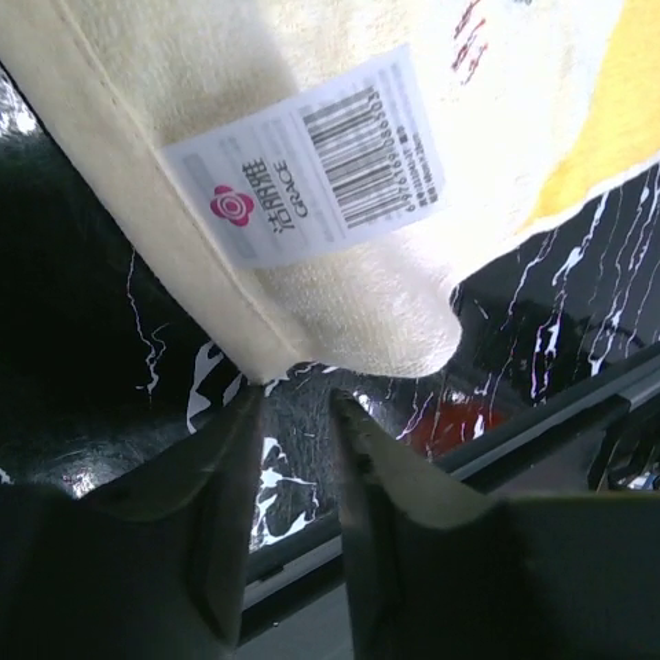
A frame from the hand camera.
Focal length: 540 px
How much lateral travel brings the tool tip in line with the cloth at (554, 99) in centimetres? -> I'd say 9 cm to the right.
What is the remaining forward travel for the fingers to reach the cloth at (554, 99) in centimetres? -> Roughly 9 cm ahead of the tips.
